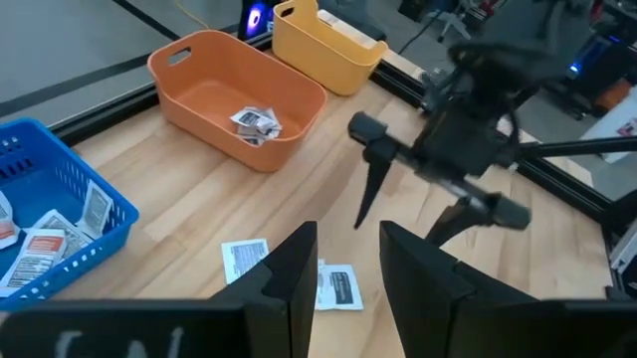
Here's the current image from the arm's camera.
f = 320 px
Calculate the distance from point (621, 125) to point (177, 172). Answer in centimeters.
366.3
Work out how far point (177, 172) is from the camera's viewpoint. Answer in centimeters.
38.2
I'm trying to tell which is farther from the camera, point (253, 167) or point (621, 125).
point (621, 125)
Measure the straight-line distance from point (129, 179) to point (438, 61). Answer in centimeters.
319.5
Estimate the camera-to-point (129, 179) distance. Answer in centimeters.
35.6
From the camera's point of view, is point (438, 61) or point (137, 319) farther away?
point (438, 61)
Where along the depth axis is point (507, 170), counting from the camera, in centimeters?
62.6
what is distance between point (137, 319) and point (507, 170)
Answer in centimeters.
70.7
